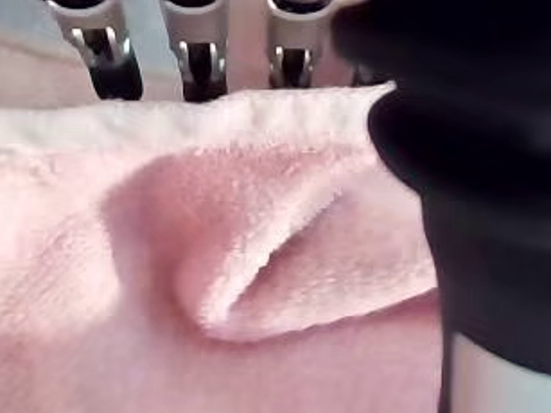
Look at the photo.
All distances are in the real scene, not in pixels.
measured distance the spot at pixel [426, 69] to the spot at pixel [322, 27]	67 millimetres
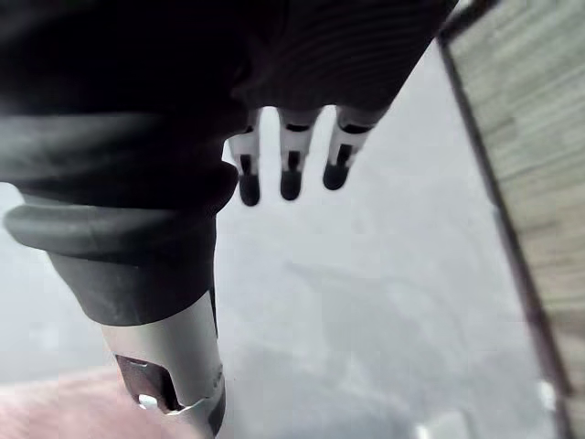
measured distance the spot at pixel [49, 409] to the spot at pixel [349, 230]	320 millimetres
